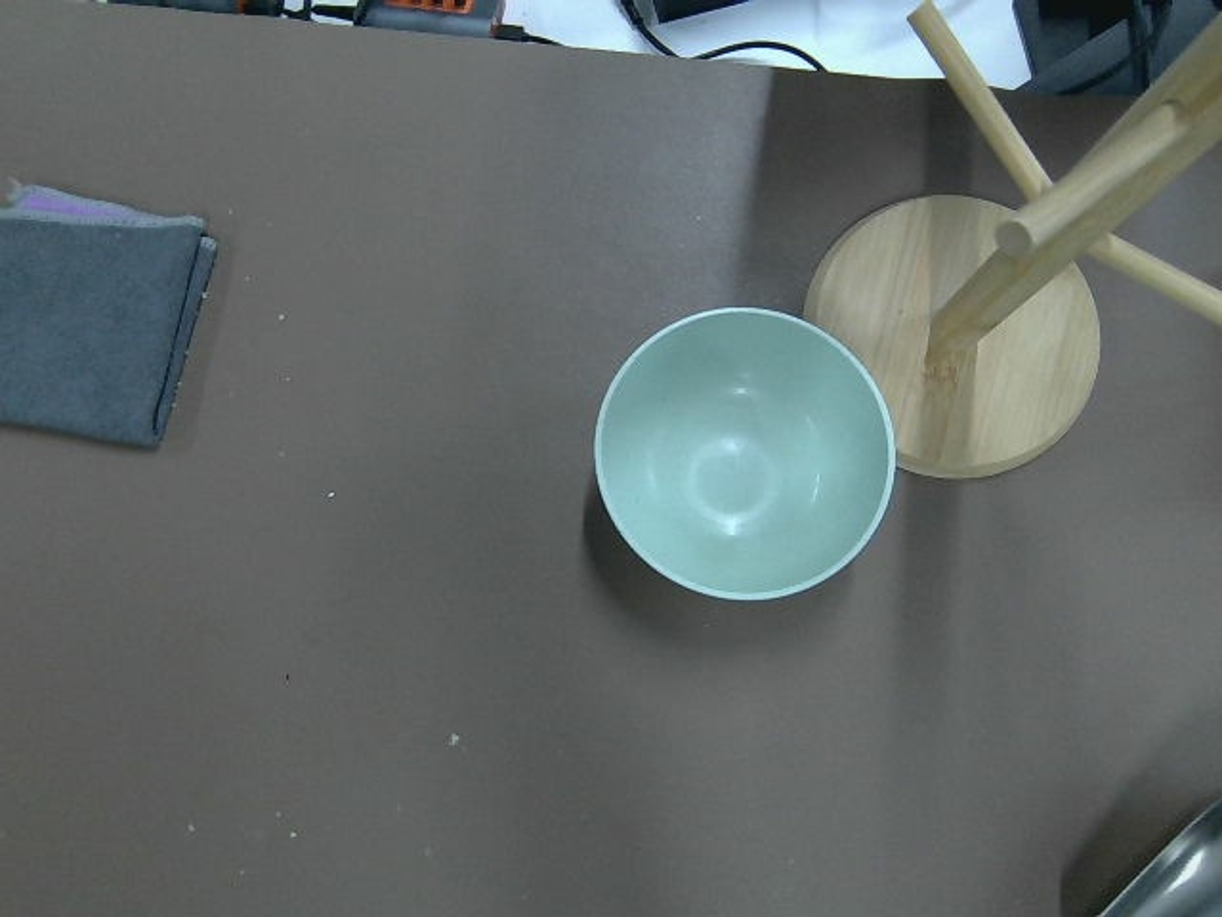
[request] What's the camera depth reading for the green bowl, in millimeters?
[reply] Depth: 444 millimeters.
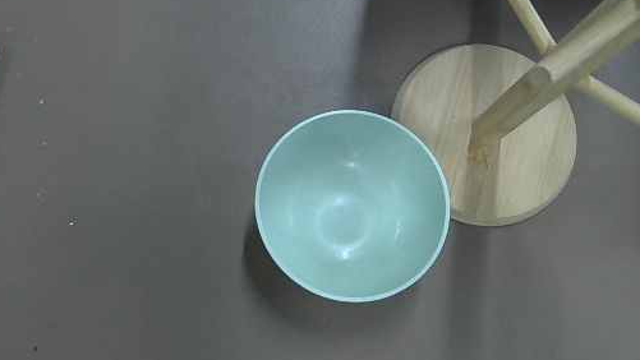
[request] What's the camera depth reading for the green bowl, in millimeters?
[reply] Depth: 453 millimeters.
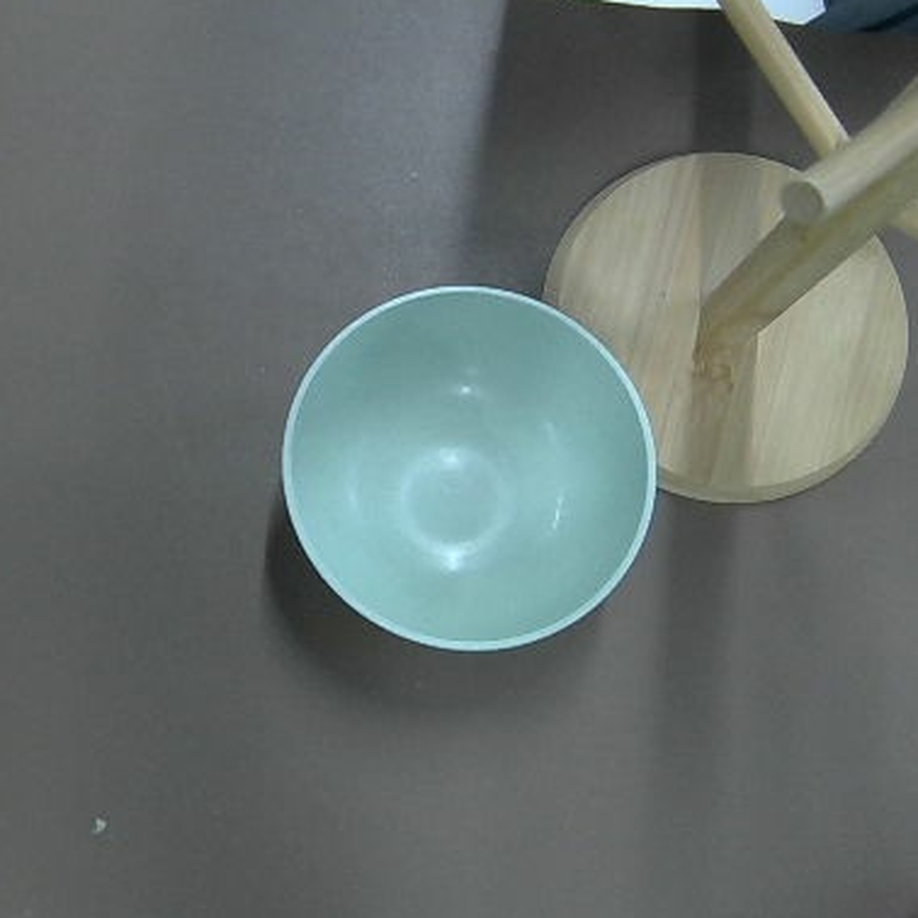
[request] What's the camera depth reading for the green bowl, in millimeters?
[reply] Depth: 451 millimeters.
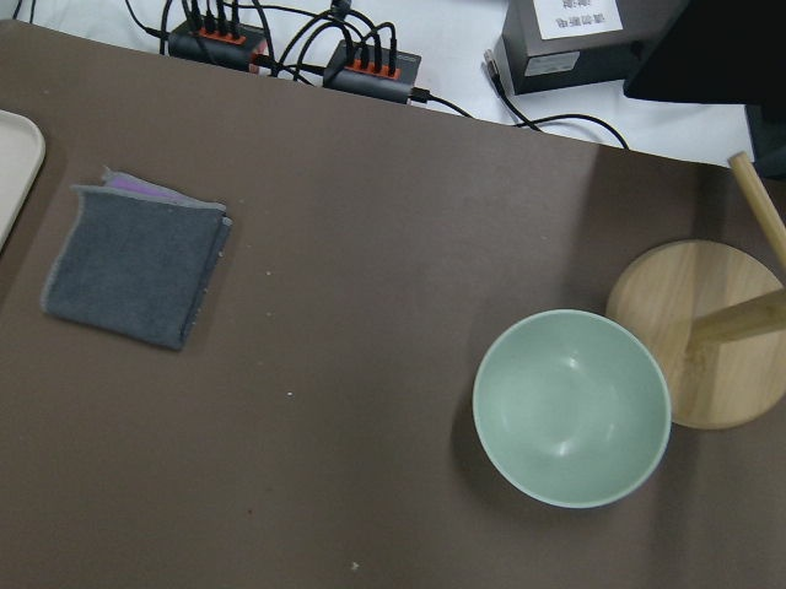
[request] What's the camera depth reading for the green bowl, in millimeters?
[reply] Depth: 434 millimeters.
